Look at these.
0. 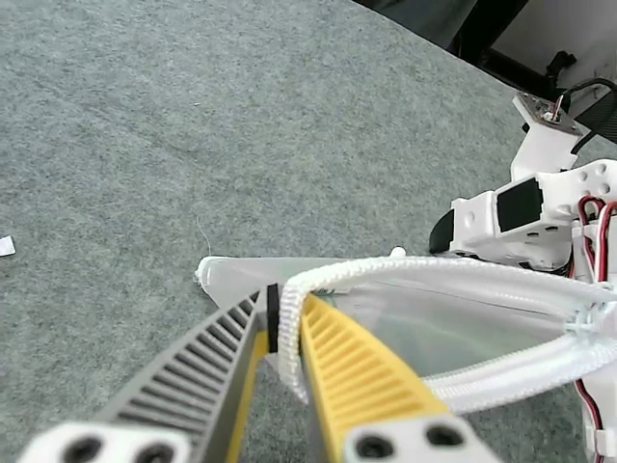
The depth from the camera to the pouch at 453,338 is 17.0 cm.
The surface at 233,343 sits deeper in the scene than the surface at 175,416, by 2.5 cm.
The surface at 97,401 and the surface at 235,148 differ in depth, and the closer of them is the surface at 97,401.
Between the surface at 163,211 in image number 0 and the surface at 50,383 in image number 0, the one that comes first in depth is the surface at 50,383 in image number 0.
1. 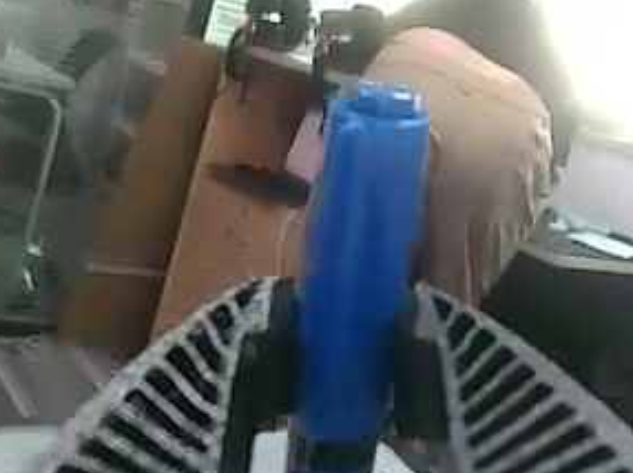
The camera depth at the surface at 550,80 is 159.8 cm.
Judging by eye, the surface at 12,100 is 214.0 cm from the camera.
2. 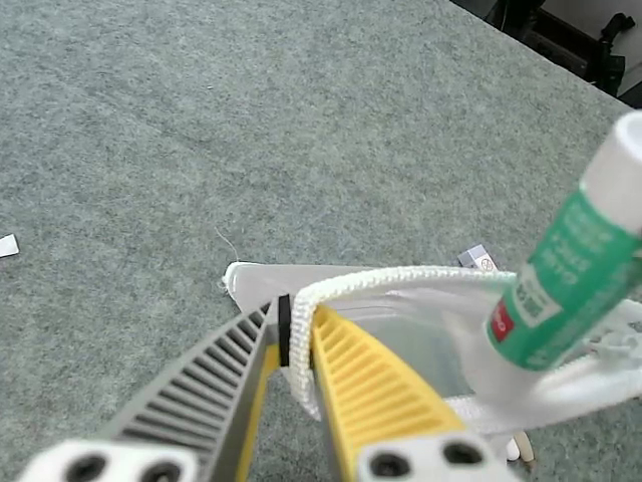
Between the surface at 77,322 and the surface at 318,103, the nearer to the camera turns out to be the surface at 77,322.
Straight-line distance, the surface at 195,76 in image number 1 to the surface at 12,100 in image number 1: 37.3 cm.
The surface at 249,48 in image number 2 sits 36.2 cm from the camera.
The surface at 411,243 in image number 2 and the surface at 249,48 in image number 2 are 19.9 cm apart.
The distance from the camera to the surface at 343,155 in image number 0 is 38.4 cm.
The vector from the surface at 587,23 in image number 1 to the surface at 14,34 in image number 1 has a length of 129.2 cm.
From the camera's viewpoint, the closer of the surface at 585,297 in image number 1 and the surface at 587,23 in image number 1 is the surface at 585,297 in image number 1.
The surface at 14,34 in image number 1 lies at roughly 210.7 cm from the camera.
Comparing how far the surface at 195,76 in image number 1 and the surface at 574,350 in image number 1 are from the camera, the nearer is the surface at 574,350 in image number 1.
